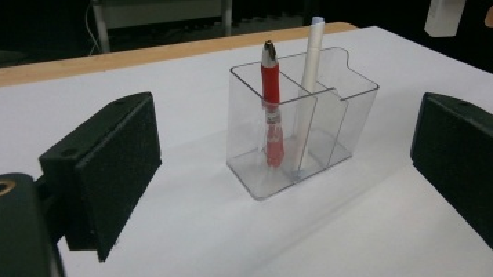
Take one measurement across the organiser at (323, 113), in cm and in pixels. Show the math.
Actual size ≈ 13.3 cm
Edge pixels: (229, 136), (368, 109)
Size in pixels = √((368 − 229)² + (136 − 109)²) = 142 px
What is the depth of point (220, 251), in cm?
22.5
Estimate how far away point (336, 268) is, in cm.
22.3
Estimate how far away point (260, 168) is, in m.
0.246
